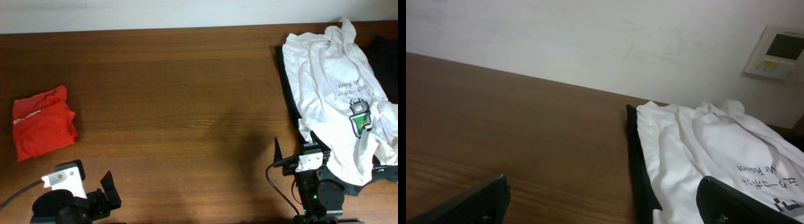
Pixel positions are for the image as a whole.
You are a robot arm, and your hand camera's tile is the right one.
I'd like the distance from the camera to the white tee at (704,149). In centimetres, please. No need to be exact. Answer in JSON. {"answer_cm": 38}
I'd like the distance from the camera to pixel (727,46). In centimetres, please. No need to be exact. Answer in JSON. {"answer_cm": 53}
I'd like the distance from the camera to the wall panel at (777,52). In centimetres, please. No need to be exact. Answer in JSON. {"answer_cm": 51}
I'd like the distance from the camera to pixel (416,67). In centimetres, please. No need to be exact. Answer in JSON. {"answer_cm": 56}
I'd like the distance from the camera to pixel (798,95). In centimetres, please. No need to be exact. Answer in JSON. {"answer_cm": 57}
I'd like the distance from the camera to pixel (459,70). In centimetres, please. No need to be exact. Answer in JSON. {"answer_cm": 59}
